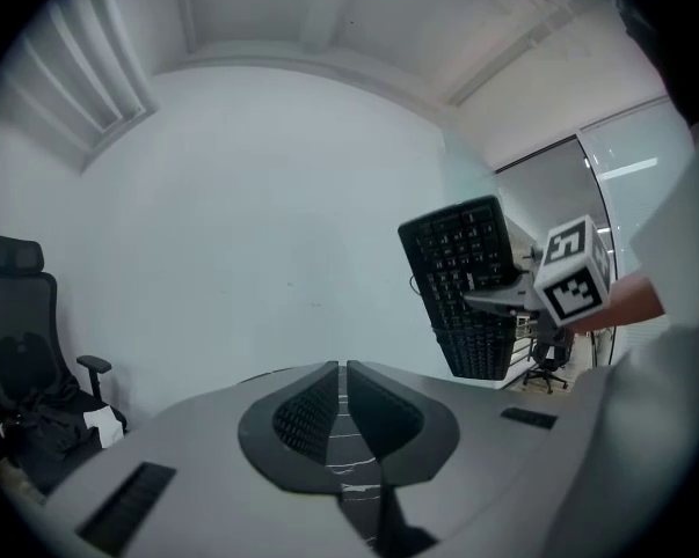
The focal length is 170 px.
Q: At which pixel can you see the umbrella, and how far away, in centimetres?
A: I can't spot any umbrella.
Q: Check whether the camera can see a keyboard. (yes/no)
A: Yes
